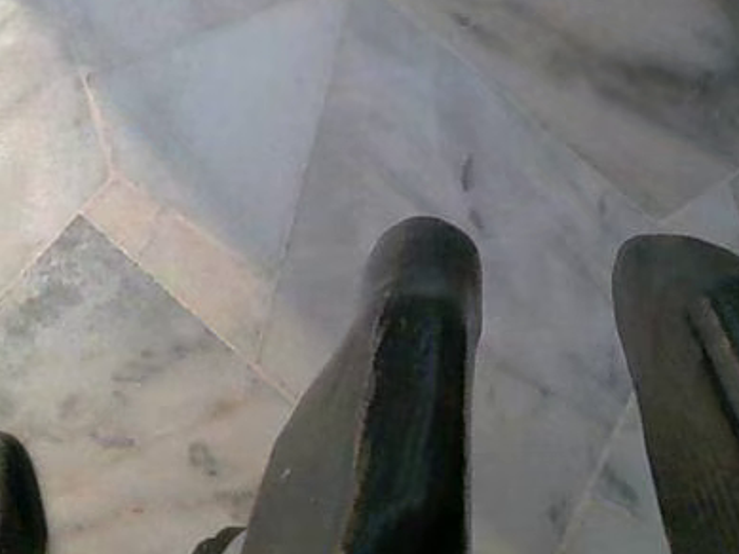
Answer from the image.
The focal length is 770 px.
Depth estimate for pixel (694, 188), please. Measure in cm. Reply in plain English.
Pixel (694, 188) has a depth from the camera of 62.6 centimeters.
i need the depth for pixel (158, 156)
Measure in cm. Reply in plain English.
From the lens, pixel (158, 156) is about 66.5 centimeters away.
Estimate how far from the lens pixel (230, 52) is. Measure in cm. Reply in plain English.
Pixel (230, 52) has a depth from the camera of 66.2 centimeters.
